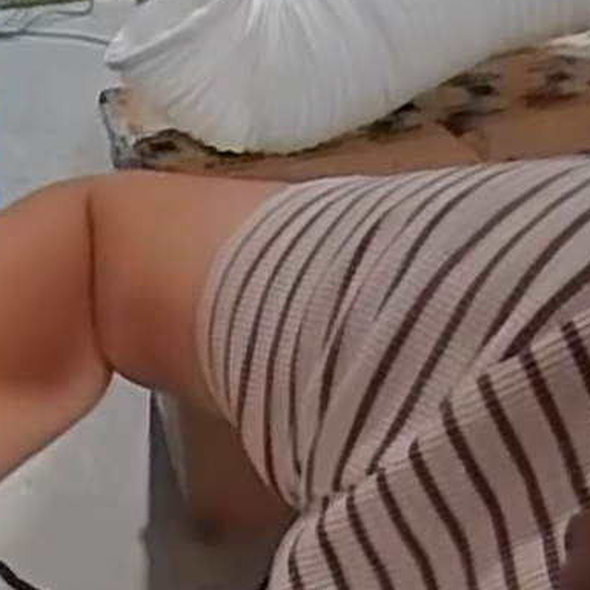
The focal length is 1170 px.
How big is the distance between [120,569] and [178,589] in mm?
88

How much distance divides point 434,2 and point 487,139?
129 millimetres

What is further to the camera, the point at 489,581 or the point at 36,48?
the point at 36,48

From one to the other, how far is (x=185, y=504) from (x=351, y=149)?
1.500 ft

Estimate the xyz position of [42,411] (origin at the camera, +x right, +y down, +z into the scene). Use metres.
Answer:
(-0.089, 0.041, 0.409)

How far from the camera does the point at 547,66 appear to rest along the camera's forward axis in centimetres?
113.4

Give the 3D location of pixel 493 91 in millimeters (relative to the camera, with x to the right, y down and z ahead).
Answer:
(186, -189, 1114)

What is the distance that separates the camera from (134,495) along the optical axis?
1.308 meters

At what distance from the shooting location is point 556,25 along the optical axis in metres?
1.061

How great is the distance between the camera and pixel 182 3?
0.948 metres

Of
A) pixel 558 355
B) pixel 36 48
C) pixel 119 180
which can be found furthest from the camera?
pixel 36 48

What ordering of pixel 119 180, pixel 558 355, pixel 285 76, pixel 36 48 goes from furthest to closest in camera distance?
pixel 36 48, pixel 285 76, pixel 119 180, pixel 558 355

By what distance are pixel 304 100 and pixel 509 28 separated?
0.199m

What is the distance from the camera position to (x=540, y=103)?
3.642 feet

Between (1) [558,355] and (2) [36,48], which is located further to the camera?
(2) [36,48]

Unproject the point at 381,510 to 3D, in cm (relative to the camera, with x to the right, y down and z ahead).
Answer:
(2.1, 5.1, 27.5)

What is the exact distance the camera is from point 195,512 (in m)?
1.289

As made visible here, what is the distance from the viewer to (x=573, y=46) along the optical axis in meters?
1.130

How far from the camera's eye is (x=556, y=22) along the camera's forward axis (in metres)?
1.059

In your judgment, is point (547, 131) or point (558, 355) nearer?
point (558, 355)

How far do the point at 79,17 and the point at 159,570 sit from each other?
1.039 metres

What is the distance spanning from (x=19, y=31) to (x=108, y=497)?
0.979m

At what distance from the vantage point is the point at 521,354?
10.38 inches
